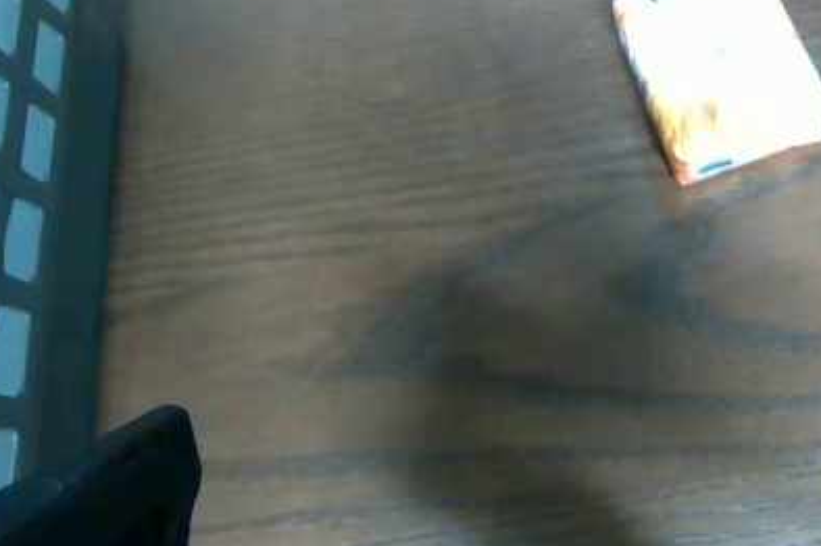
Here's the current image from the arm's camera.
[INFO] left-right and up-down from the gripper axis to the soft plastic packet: 76 millimetres to the right, 4 millimetres up.
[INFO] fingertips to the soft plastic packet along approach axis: 146 millimetres.
